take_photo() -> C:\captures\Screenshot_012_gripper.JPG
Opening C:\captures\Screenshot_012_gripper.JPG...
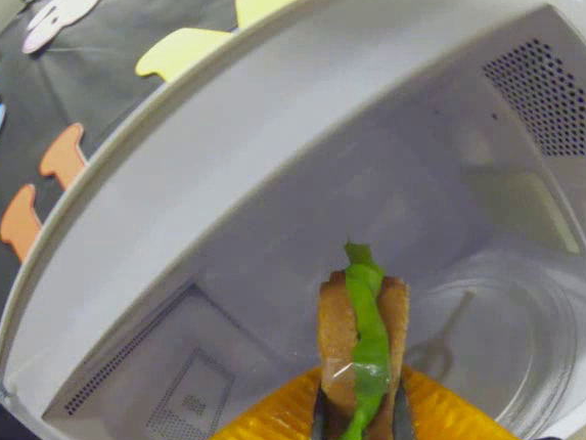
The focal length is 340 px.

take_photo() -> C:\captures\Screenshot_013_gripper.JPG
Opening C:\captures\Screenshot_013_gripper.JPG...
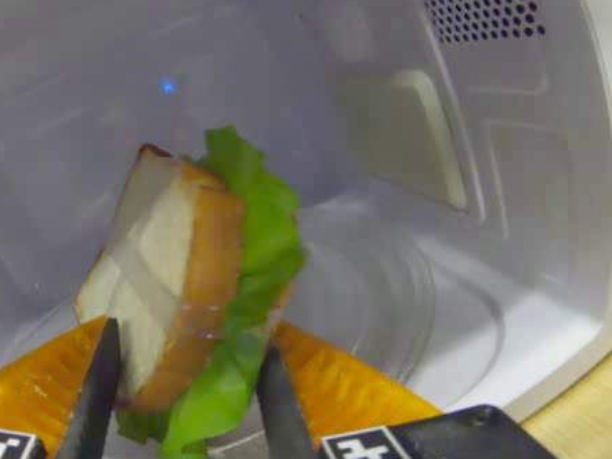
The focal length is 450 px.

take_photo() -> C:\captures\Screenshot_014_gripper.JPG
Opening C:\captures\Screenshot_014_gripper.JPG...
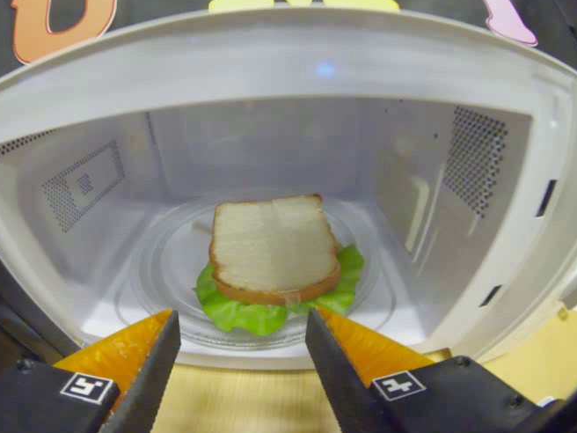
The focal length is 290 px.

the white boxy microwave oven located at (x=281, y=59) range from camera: 7.2cm
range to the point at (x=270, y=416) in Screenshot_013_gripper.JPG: 10.1cm
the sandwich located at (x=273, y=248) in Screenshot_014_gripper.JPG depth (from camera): 24.2cm
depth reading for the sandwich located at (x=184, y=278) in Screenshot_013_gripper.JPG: 10.9cm
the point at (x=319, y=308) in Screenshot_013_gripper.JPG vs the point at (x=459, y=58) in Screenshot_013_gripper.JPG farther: The point at (x=319, y=308) in Screenshot_013_gripper.JPG
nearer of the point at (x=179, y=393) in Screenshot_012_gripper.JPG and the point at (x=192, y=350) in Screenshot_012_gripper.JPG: The point at (x=179, y=393) in Screenshot_012_gripper.JPG
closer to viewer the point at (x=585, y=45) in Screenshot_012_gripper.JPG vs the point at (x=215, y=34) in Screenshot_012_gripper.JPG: The point at (x=585, y=45) in Screenshot_012_gripper.JPG
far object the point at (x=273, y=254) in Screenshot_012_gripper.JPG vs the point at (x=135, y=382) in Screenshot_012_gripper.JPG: The point at (x=273, y=254) in Screenshot_012_gripper.JPG
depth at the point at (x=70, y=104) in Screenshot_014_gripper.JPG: 7.1cm
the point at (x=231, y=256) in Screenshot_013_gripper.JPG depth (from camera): 11.3cm
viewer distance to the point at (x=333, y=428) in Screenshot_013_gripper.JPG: 9.0cm
